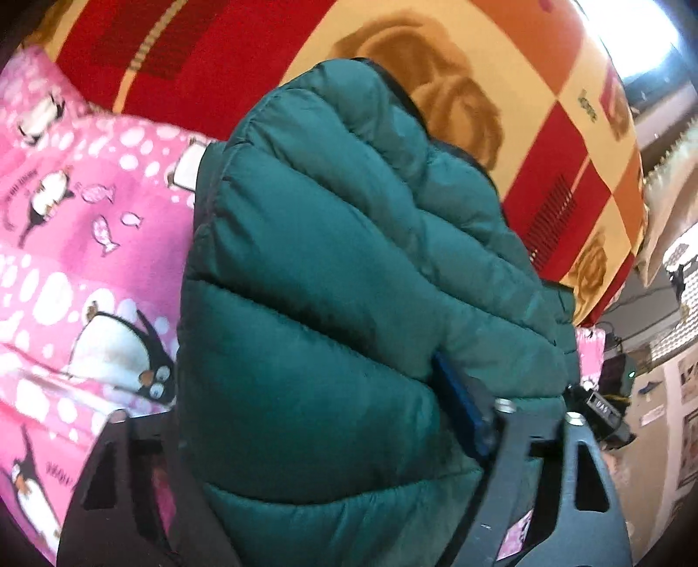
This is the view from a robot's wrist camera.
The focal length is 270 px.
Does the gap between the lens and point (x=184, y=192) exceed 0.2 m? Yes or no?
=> No
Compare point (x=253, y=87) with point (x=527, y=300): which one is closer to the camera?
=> Point (x=527, y=300)
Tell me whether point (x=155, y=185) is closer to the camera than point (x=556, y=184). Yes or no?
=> Yes
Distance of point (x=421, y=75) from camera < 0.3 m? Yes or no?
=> Yes
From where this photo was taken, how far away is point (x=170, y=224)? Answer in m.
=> 0.123 m
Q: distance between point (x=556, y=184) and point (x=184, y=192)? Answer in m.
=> 0.417 m
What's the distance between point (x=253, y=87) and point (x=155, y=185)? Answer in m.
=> 0.107 m
